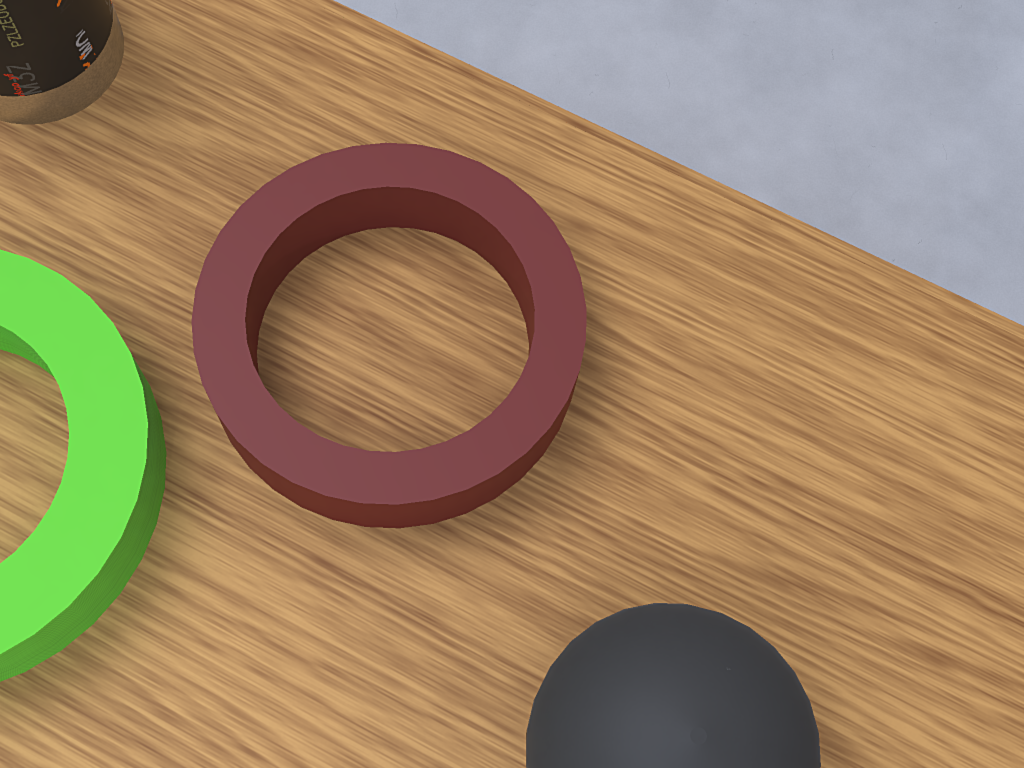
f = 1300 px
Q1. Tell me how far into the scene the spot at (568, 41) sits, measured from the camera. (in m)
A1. 0.783 meters

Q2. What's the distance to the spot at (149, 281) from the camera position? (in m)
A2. 0.369 meters

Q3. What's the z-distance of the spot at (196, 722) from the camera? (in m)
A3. 0.327 meters

